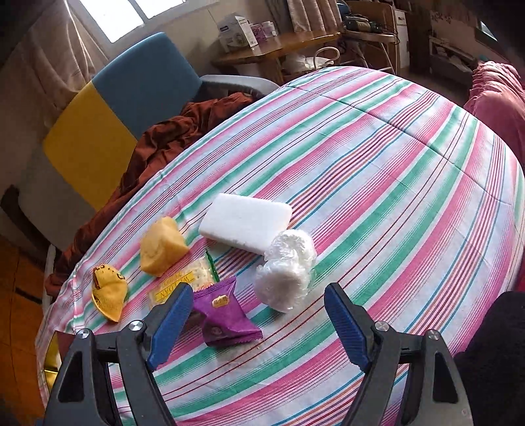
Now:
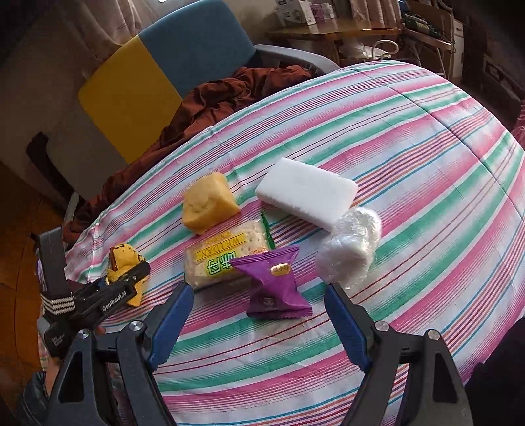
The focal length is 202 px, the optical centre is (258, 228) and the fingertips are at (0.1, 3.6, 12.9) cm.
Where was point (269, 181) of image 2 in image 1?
[208, 220]
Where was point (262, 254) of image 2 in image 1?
[206, 289]
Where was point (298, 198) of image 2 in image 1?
[235, 231]
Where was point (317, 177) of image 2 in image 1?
[250, 208]
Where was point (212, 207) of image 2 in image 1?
[162, 252]
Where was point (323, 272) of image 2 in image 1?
[262, 298]
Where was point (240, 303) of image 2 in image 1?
[200, 335]
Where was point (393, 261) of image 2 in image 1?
[336, 274]
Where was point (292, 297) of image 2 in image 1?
[240, 324]
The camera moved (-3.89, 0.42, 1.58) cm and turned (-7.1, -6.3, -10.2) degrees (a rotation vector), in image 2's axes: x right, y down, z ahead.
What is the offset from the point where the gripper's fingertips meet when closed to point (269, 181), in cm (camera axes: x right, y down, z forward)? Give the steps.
In image 1: (208, 220)
Lens distortion: small
Without the rotation = (208, 220) rotated by (7.1, 6.3, 10.2) degrees = (235, 188)
Disparity in x = 235 − 269 = -34 px
Pixels from centre = 235 − 258 = -23 px
Depth = (focal length × move right − pixels from centre × move ahead) / disparity = (202 × (-3.89) − (-23) × 1.58) / (-34) = (-785.78 − (-36.34)) / (-34) = -749.44 / (-34) = 22.0 cm
Right of the camera ≈ 1.2 cm
Down from the camera ≈ -5.3 cm
From the fingertips = (right, down, depth) − fingertips = (1.2, -5.3, 22.0) − (0.1, 3.6, 12.9) = (1.1, -8.9, 9.1) cm
Would the fingertips close on that exact spot? no
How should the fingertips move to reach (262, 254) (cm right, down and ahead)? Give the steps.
In image 1: (206, 289)
Lens distortion: too large to triangulate
Depth by eye ≈ 16.7 cm
Right of the camera = (x − centre x) × depth / focal length = (262 − 258) × 16.7 / 202 = 0.3 cm
Down from the camera = (y − centre y) × depth / focal length = (254 − 228) × 16.7 / 202 = 2.1 cm
From the fingertips = (right, down, depth) − fingertips = (0.3, 2.1, 16.7) − (0.1, 3.6, 12.9) = (0.2, -1.5, 3.8) cm
Would the fingertips close on that exact spot? no
